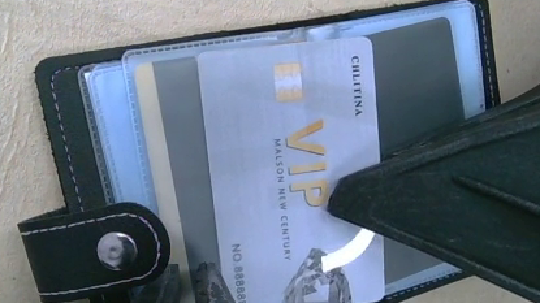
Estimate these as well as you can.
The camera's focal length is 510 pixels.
Side offset from my fingertips to the wallet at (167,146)?
Answer: 0.006 m to the left
my fingertips and the card holder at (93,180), less than 0.05 m apart?
(A) Yes (B) No
Answer: (A) Yes
how far till the fingertips are even with the wallet
(A) 0.045 m (B) 0.025 m (C) 0.008 m (D) 0.014 m
Answer: (B) 0.025 m
